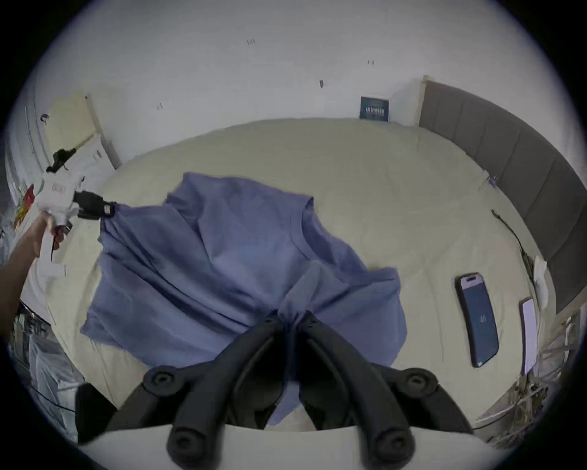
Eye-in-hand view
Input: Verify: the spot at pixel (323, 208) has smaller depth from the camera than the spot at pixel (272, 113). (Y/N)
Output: Y.
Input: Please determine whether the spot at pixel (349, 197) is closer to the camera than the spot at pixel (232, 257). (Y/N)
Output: N.
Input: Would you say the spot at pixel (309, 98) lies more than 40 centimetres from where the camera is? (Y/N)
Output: Y.
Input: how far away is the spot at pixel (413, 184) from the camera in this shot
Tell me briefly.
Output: Its depth is about 32.2 centimetres.
